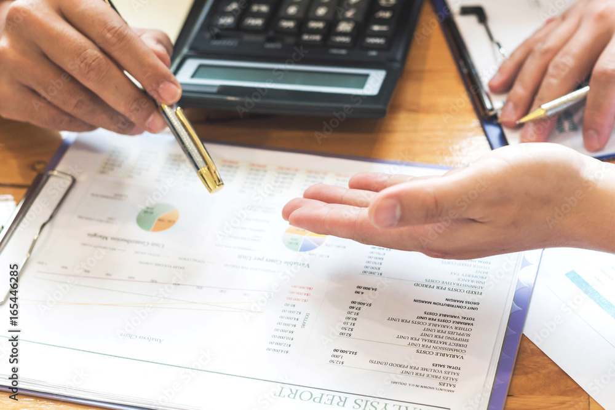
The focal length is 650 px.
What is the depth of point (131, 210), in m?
0.402
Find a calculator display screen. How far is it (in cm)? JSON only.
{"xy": [280, 77], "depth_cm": 42.2}
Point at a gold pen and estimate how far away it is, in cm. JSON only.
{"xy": [556, 106], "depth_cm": 38.2}
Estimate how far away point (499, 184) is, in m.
0.291
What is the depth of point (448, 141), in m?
0.406
